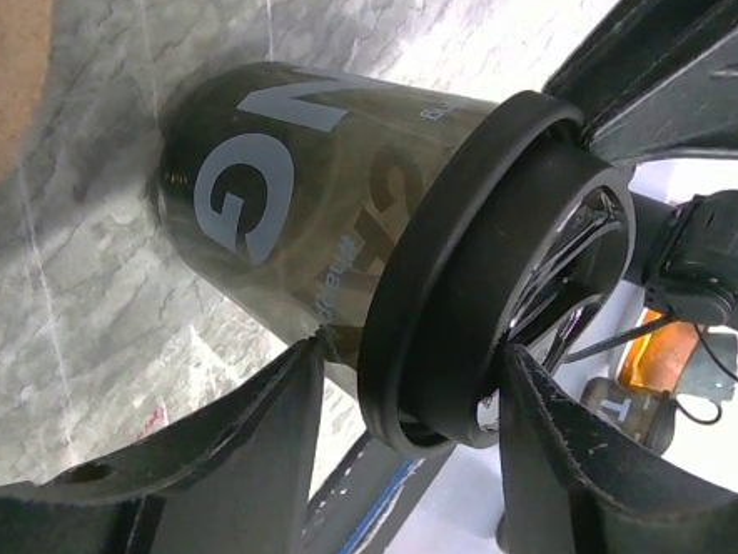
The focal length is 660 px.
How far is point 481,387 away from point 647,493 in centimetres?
5.8

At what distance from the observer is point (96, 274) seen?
0.179m

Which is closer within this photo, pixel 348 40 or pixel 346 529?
pixel 348 40

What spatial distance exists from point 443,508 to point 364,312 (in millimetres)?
412

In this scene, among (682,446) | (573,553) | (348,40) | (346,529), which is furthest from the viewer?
(682,446)

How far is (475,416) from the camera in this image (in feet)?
0.420

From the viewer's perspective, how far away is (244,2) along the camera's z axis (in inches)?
7.09

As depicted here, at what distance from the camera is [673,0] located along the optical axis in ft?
0.490

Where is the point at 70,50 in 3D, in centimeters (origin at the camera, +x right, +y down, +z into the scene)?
(-6.5, -5.0, 15.0)

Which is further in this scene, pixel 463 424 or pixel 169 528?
pixel 463 424

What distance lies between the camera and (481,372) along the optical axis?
12.1 centimetres

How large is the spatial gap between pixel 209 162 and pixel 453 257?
72mm

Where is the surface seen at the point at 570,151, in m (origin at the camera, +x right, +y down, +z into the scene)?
(0.041, -0.026, 0.130)

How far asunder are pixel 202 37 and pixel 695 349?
763mm

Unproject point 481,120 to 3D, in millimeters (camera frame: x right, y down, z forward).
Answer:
(22, -31, 127)

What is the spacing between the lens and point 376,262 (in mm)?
126

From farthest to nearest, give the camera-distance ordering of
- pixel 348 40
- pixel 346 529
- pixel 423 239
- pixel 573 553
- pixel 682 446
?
pixel 682 446
pixel 346 529
pixel 348 40
pixel 423 239
pixel 573 553

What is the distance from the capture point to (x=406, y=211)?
0.123m

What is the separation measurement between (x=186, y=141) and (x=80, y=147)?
25 mm

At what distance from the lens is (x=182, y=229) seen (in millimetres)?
175

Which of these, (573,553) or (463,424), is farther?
(463,424)

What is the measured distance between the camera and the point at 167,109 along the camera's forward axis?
17.5 centimetres

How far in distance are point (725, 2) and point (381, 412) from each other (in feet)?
0.381
